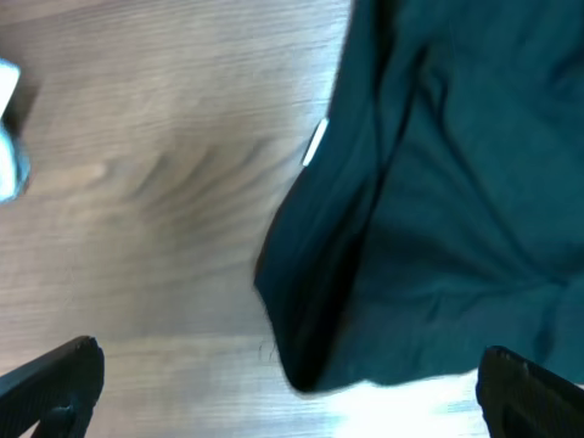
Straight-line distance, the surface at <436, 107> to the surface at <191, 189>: 15 centimetres.
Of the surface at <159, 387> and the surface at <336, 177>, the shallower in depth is the surface at <336, 177>.
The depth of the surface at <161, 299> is 26 centimetres.
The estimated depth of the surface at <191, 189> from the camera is 24 centimetres.
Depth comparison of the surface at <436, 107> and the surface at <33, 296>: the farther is the surface at <33, 296>.
